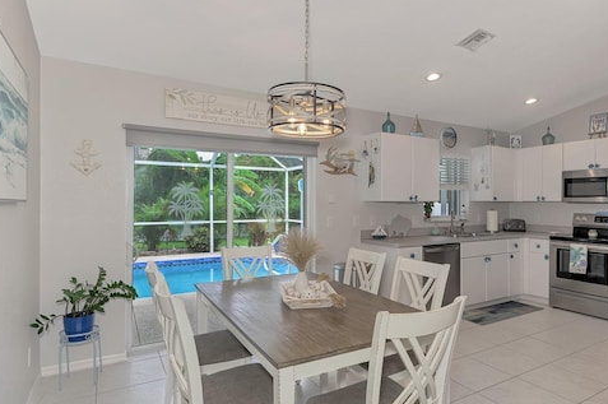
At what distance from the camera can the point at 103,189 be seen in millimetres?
3310

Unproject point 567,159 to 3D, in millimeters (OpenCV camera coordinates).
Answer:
(3490, -557, 4846)

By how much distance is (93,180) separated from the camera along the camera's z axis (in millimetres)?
3274

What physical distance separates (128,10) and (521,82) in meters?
4.06

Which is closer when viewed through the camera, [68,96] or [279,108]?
[279,108]

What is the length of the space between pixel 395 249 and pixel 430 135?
6.27 feet

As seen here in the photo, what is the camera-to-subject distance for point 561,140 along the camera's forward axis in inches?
210

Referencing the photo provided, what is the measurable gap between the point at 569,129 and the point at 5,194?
20.5 feet

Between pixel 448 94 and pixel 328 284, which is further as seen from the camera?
pixel 448 94

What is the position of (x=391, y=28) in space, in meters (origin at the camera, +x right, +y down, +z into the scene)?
(0.74, -1.44, 3.12)

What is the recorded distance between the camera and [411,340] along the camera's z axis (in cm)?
142

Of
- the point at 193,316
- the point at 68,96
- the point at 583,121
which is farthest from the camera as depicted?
the point at 583,121

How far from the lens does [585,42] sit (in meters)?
3.56

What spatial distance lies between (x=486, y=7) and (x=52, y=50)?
3370mm

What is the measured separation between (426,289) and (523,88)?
337cm

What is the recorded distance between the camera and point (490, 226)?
5514mm

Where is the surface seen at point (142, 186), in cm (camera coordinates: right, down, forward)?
(-153, -15, 378)

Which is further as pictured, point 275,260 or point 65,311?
point 275,260

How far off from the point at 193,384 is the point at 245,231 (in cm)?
285

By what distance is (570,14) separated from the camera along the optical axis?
3.09 metres

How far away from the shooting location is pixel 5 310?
6.98 feet

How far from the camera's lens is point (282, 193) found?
15.3 ft

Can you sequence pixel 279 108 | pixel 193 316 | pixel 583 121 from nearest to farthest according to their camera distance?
1. pixel 279 108
2. pixel 193 316
3. pixel 583 121
